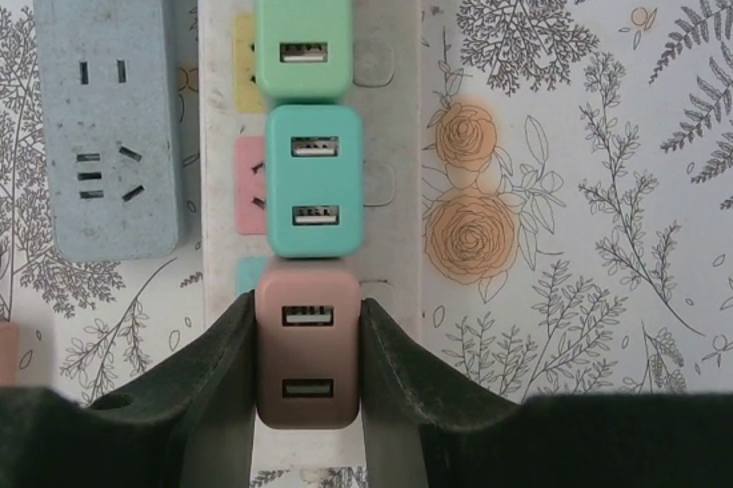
### Ignore everything else; how wide is the teal plug at pixel (315, 142)? Round it.
1 inch.

